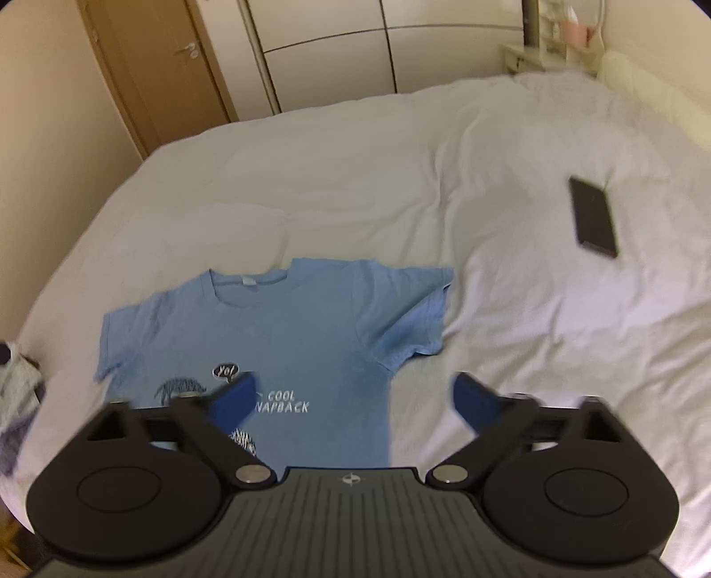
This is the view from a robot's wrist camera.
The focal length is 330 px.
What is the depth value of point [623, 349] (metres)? 0.342
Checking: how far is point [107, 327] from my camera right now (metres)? 0.538
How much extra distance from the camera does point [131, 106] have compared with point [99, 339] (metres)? 1.206
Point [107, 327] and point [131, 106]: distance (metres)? 2.305
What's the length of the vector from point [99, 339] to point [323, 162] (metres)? 0.661
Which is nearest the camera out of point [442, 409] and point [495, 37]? point [442, 409]
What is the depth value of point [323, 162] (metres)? 0.766
